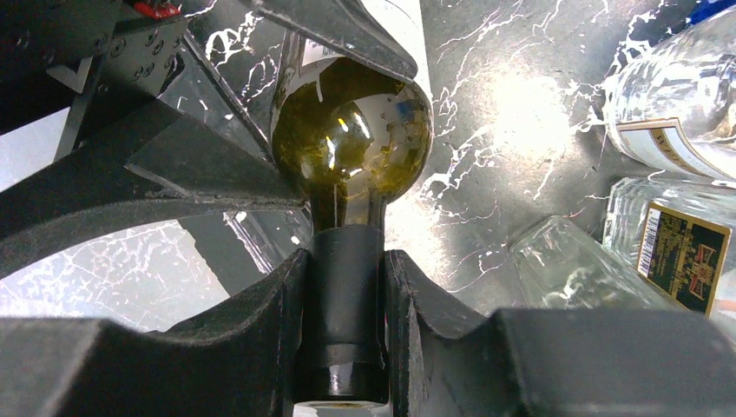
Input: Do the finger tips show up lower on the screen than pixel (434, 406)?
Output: No.
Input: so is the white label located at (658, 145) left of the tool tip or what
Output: no
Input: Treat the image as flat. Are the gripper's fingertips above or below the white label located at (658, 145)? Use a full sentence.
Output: The gripper's fingertips appear below the white label located at (658, 145) in the image.
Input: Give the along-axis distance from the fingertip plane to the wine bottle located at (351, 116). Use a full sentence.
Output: For the fingertips to be even with the wine bottle located at (351, 116), the arm must advance 3.2 cm.
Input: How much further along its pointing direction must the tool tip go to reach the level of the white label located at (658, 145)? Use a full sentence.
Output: The approach-axis offset between the TCP and the white label located at (658, 145) is 7.9 cm.
